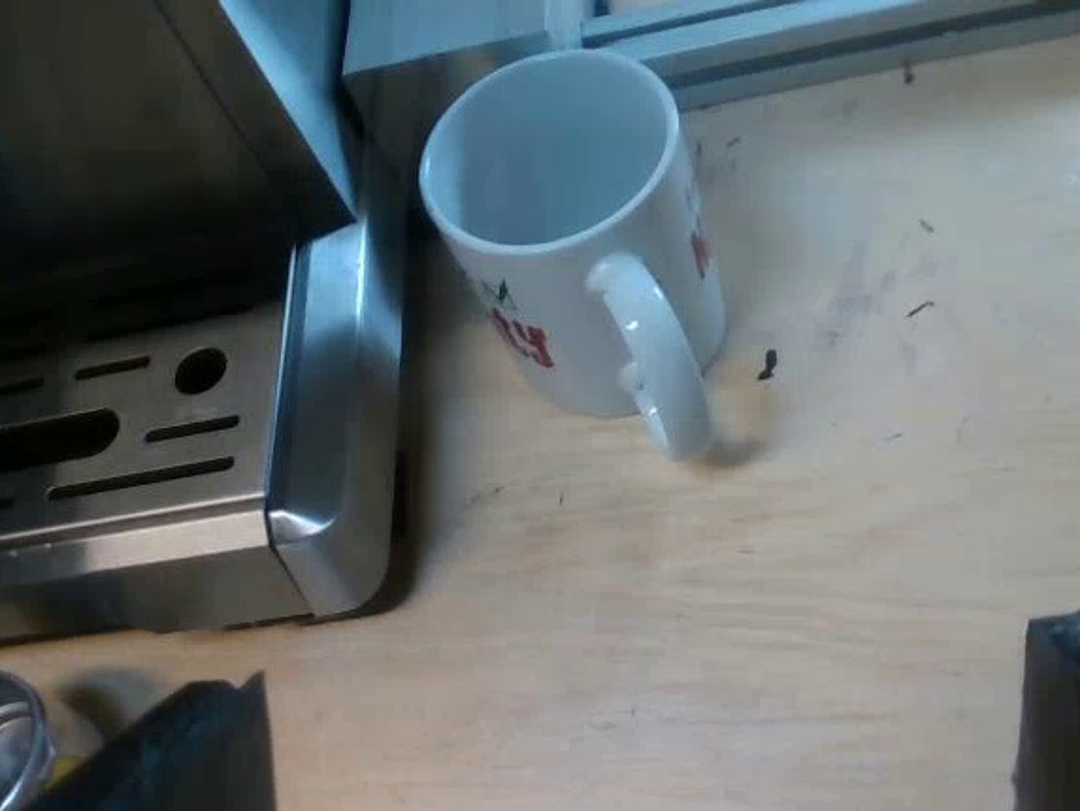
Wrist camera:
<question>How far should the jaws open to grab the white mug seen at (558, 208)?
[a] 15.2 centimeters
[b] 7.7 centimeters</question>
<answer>b</answer>
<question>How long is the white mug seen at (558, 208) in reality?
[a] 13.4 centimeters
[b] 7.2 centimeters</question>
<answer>a</answer>
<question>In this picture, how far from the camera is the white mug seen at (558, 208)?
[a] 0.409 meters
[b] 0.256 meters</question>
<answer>a</answer>
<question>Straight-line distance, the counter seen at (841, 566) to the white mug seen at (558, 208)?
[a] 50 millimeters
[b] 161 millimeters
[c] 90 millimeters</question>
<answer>b</answer>
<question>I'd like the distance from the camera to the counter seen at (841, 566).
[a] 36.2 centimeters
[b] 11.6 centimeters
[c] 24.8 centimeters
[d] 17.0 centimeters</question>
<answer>a</answer>
